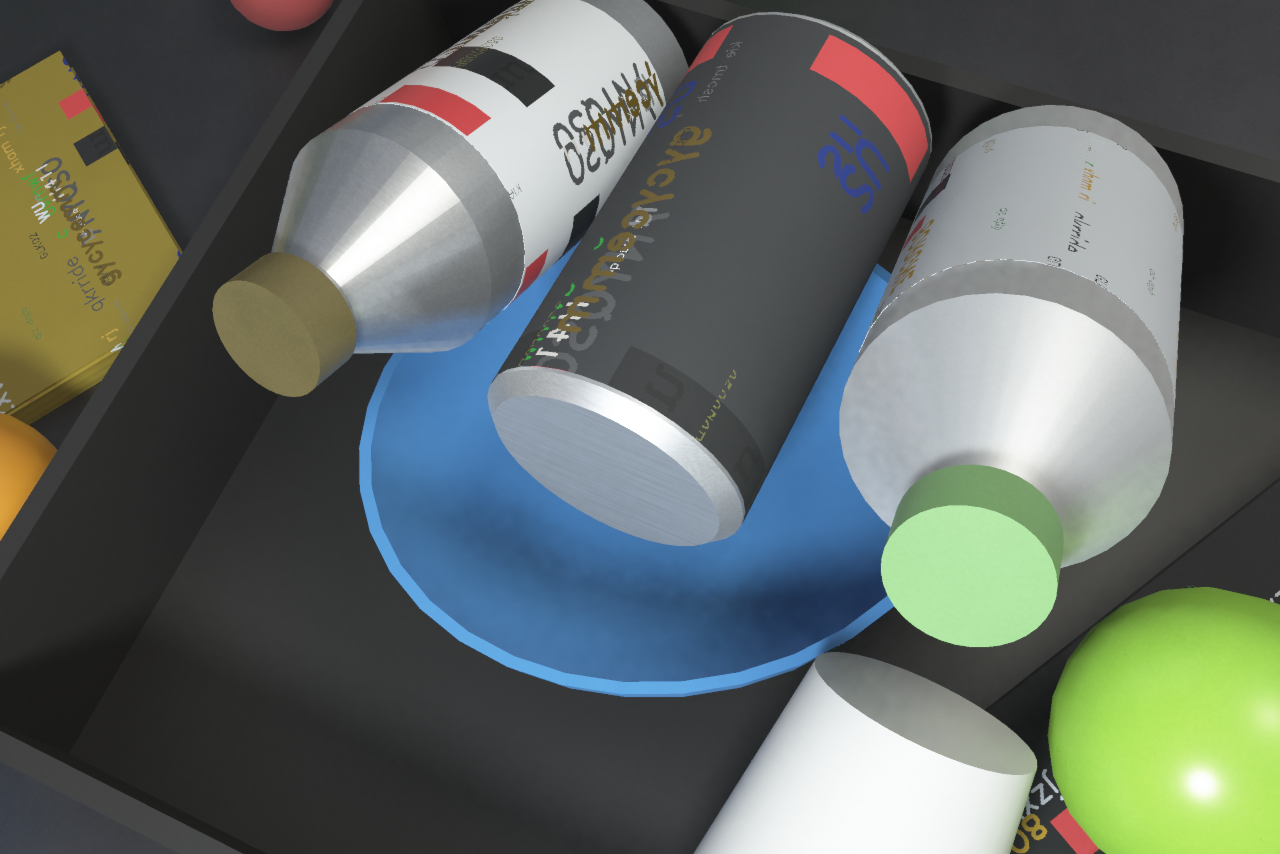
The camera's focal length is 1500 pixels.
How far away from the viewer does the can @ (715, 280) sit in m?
Maybe 0.329m.

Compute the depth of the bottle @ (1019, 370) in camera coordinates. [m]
Roughly 0.271m from the viewpoint.

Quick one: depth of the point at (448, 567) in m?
Its depth is about 0.375m.

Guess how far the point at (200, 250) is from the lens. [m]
Its depth is about 0.403m.

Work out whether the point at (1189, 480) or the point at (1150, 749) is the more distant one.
the point at (1189, 480)

